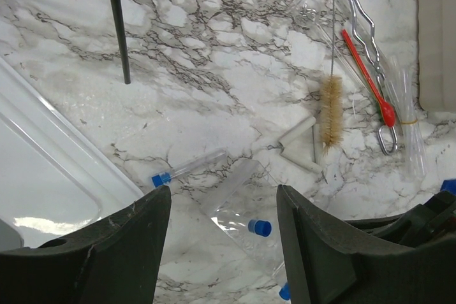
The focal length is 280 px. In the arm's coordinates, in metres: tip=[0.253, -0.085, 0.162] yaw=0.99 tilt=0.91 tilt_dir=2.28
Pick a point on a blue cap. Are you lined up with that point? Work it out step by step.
Blue cap: pixel (259, 226)
Where the gripper would land if lowered straight down: (181, 173)
Gap right in the image: about 0.054 m
Gap up in the image: about -0.041 m
Image right, in the arm's axes = (cos(yaw), sin(yaw)) = (cos(0.99), sin(0.99)) = (0.549, 0.836)
Image up, in the arm's axes = (-sin(yaw), cos(yaw)) = (-0.836, 0.549)
Move = gap right * image right + gap up * image up = 0.054 * (0.549, 0.836) + (-0.041) * (-0.836, 0.549) = (0.064, 0.023) m
Target = tip + move = (0.253, -0.085) + (0.064, 0.023) = (0.317, -0.062) m
Length of the move = sqrt(0.064^2 + 0.023^2) = 0.068 m
Lined up (within 0.02 m)? 0.068 >= 0.02, so no
